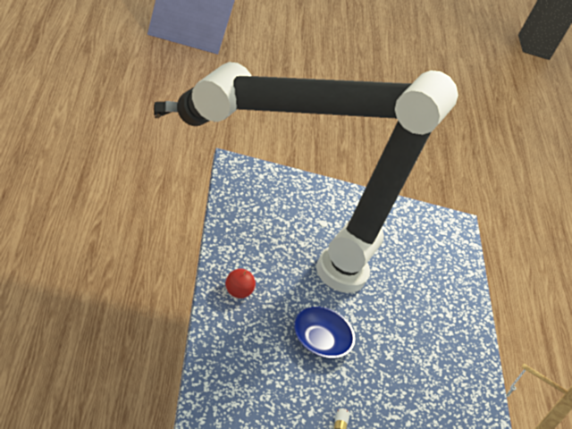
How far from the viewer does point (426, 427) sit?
1984mm

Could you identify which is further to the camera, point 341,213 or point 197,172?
point 197,172

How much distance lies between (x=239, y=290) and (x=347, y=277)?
28.0 cm

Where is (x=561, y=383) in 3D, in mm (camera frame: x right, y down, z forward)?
(904, 555, 3093)

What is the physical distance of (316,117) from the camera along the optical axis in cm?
373.3

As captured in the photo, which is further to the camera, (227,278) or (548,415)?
(227,278)

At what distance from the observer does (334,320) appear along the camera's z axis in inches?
82.65

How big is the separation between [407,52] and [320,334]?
8.185 feet

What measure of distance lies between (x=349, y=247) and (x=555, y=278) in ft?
5.285

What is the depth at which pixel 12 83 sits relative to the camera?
3325 millimetres

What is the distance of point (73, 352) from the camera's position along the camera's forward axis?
2.606 m

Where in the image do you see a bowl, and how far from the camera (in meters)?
(323,332), 2.082 meters

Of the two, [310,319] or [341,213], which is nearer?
[310,319]

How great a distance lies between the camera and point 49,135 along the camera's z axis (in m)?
3.195

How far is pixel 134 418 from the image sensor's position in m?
2.515

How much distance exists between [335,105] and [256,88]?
17.0cm

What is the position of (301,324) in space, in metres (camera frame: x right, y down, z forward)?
(0.034, 0.242, 2.067)

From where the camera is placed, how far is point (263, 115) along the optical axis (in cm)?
363.5
